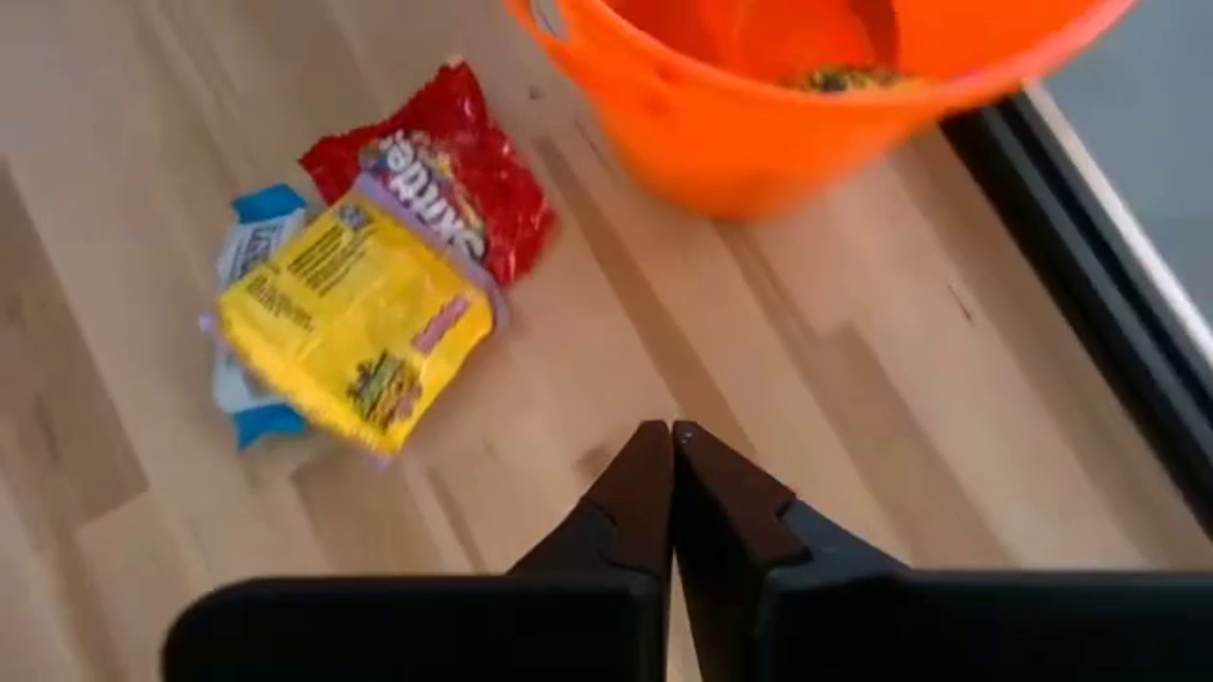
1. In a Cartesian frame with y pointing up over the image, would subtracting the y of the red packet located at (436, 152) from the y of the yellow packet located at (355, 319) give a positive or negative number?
negative
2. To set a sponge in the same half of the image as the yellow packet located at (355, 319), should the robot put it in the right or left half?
left
